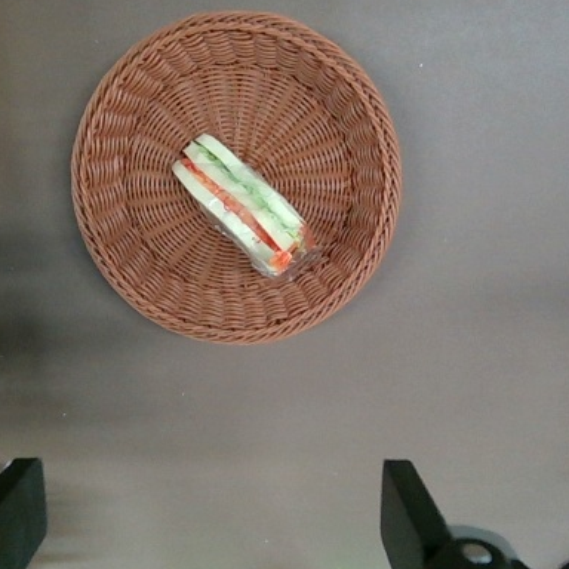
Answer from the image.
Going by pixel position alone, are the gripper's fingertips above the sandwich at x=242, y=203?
No.
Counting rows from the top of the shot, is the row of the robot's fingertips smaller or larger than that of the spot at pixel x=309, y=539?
The row number is smaller for the robot's fingertips.
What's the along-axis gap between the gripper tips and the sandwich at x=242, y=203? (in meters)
Around 0.333 meters to go.
